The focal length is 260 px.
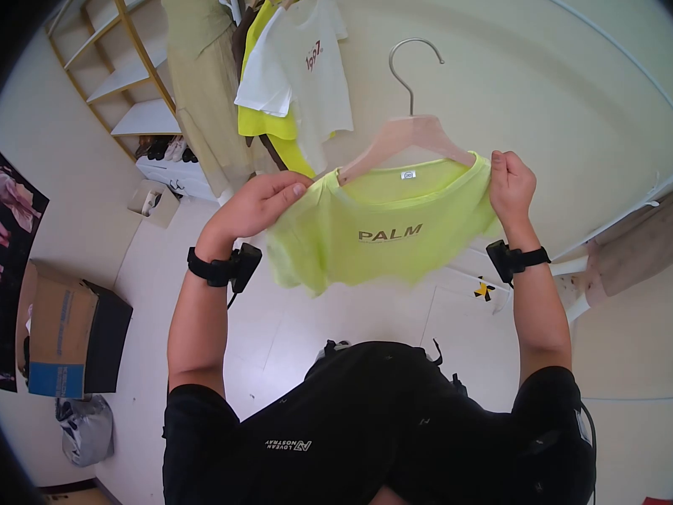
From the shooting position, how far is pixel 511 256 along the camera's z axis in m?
0.32

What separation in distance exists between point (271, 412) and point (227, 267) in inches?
7.47

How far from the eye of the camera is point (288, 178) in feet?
1.03

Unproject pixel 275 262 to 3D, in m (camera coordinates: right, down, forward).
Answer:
(-0.104, 0.017, 0.433)

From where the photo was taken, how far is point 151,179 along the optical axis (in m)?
1.56

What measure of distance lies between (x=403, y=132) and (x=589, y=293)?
1419mm

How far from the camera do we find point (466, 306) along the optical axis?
137.2 cm

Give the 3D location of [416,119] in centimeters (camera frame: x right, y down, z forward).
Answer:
(8.1, -14.2, 24.0)

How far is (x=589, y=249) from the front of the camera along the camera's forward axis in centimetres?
94.9

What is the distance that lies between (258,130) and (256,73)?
189 mm

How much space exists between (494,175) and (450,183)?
2.55 inches

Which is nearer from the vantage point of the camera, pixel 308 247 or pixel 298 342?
pixel 308 247

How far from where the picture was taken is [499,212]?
1.039 ft

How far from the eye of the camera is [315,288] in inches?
18.86

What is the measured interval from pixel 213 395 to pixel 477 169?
1.469 feet

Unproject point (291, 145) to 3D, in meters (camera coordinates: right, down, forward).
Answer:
(-0.145, -0.334, 0.757)

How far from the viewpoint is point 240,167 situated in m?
1.07

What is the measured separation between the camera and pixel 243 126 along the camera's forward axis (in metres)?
0.60

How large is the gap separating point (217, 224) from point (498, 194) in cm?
36.6
